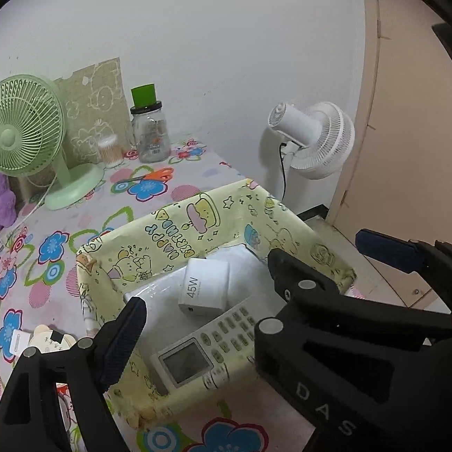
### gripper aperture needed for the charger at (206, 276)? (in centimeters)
about 4.6cm

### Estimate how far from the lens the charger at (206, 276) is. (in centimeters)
about 22.0cm

